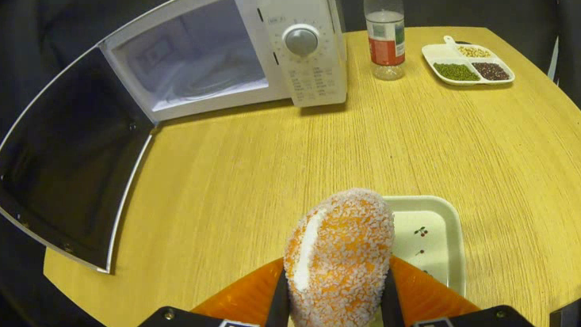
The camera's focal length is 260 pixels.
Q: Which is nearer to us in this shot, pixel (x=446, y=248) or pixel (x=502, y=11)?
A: pixel (x=446, y=248)
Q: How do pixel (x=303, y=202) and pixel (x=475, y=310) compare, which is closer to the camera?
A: pixel (x=475, y=310)
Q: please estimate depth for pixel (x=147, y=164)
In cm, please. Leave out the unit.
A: 41.4
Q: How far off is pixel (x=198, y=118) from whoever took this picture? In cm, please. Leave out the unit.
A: 45.5
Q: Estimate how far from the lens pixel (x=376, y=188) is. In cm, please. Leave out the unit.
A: 26.5
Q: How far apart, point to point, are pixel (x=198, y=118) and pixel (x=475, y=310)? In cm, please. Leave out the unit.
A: 49.1
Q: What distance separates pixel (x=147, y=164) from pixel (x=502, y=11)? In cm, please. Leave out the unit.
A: 94.5
